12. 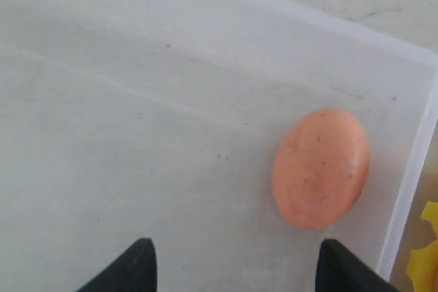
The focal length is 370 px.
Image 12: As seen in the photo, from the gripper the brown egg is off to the right.
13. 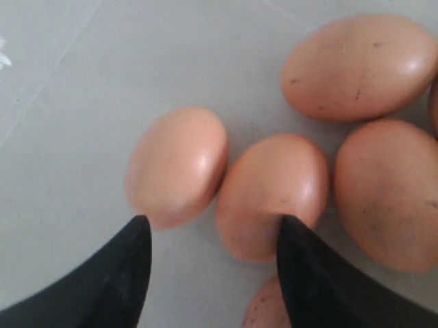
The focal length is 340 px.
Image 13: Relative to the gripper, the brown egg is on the right.
